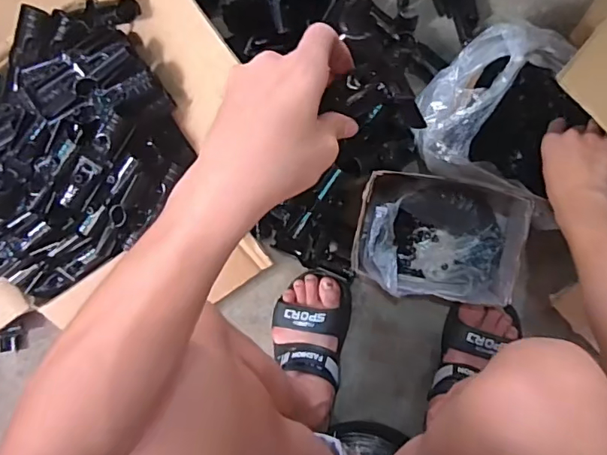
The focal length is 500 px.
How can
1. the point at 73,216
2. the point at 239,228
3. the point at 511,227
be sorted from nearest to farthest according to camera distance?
the point at 239,228, the point at 73,216, the point at 511,227

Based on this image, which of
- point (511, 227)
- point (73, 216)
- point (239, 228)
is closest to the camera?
point (239, 228)

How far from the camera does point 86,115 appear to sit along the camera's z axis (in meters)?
0.57

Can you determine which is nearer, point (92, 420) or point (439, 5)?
point (92, 420)

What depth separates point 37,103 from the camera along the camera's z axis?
618 millimetres

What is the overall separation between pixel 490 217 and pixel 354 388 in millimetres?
323

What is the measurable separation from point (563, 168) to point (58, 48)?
25.12 inches

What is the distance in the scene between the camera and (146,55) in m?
0.61

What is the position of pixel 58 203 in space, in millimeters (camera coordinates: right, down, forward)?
(-291, -29, 596)

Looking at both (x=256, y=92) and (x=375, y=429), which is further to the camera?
(x=375, y=429)

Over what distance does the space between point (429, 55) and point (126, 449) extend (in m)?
0.59

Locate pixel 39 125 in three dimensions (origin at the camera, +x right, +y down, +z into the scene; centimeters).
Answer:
(-31.0, -12.0, 59.0)

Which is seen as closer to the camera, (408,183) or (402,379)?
(408,183)

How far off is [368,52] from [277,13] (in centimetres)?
13.2

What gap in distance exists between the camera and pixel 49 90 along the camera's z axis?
0.62 m

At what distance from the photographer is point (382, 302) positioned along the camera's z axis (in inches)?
29.70

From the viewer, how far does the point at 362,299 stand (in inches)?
29.69

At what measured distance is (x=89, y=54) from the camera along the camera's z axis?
2.008ft

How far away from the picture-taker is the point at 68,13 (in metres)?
0.64

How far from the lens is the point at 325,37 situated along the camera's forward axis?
0.33 metres

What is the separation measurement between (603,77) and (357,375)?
0.50 m

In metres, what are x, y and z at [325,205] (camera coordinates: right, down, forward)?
(0.030, -0.030, 0.677)

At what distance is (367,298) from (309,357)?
13.0cm
